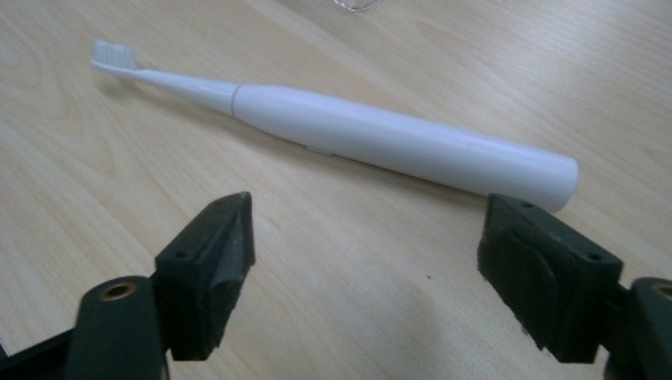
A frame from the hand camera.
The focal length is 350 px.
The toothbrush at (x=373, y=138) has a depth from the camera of 15 centimetres.
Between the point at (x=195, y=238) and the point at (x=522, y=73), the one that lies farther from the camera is the point at (x=522, y=73).
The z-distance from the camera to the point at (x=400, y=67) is 20 centimetres.
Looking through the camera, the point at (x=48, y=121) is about 17 centimetres away.
